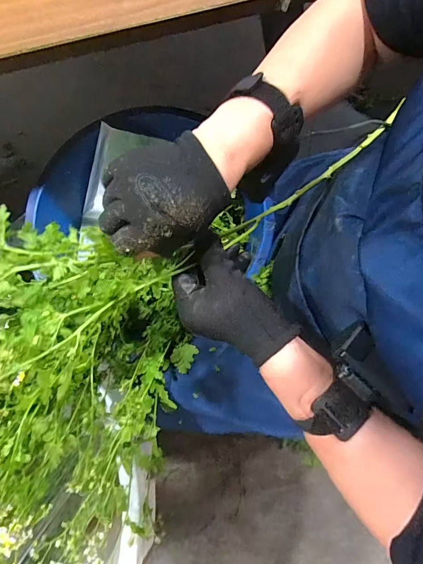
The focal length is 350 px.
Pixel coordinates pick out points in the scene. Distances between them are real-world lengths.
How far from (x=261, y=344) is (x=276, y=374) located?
0.028 m

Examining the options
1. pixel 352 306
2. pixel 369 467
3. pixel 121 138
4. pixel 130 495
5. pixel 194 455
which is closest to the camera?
pixel 369 467

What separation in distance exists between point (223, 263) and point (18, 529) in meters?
0.325

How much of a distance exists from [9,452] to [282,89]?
1.399ft

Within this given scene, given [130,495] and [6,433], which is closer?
[6,433]

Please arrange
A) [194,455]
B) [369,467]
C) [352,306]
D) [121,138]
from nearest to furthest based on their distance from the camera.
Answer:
1. [369,467]
2. [352,306]
3. [121,138]
4. [194,455]

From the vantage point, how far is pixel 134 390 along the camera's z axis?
0.508 m

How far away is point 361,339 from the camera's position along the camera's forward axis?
326mm

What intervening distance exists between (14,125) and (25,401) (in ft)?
4.307

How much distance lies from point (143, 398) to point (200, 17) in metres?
0.519

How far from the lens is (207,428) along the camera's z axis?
1.927 feet

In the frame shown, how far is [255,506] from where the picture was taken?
1044mm

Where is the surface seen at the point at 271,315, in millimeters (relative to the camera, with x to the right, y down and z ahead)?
(52, 27, 322)

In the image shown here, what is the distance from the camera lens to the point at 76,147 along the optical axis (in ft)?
2.261

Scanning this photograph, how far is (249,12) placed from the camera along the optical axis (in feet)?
1.443

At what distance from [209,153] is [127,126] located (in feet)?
1.717

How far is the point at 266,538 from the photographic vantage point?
1036mm

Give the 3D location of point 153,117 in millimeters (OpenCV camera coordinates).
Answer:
(-123, -347, 697)

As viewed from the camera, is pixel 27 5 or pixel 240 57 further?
pixel 240 57

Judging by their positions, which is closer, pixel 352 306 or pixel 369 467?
pixel 369 467

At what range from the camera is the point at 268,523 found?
103.7cm

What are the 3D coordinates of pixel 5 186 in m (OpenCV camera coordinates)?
(-0.770, -0.362, 1.243)

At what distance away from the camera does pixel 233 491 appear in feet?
3.437
